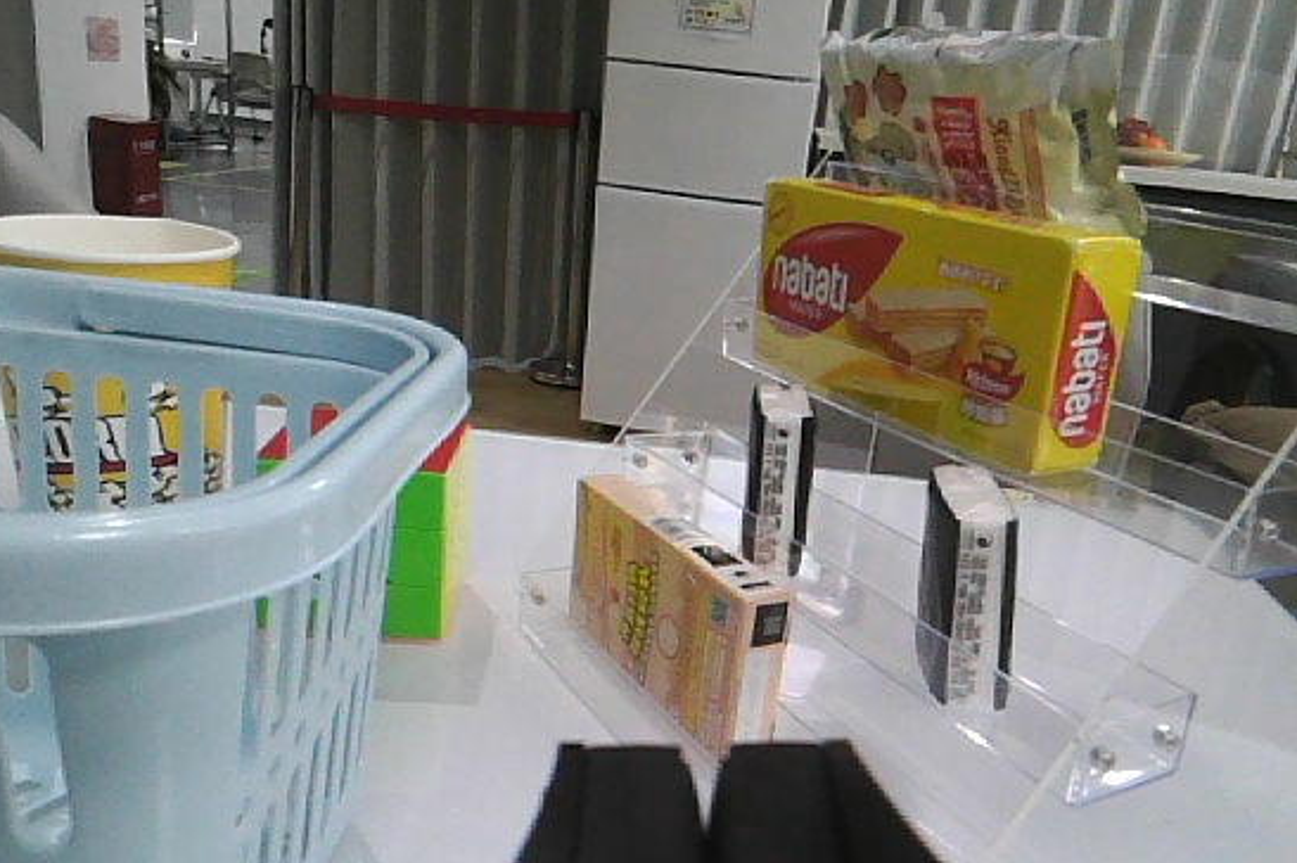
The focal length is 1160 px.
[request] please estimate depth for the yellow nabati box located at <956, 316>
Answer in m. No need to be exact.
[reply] Along the camera's viewing axis, the yellow nabati box located at <956, 316> is 0.47 m out.
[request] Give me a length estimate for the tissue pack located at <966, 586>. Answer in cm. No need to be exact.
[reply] Taking its longest dimension, the tissue pack located at <966, 586> measures about 8 cm.
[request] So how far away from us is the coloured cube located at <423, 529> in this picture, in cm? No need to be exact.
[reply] The coloured cube located at <423, 529> appears at a camera distance of 56 cm.
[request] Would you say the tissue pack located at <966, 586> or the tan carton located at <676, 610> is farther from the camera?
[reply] As for the tissue pack located at <966, 586> and the tan carton located at <676, 610>, the farther away is the tan carton.
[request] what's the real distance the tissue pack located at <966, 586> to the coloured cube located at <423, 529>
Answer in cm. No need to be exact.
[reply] The tissue pack located at <966, 586> and the coloured cube located at <423, 529> sit about 27 cm from each other.
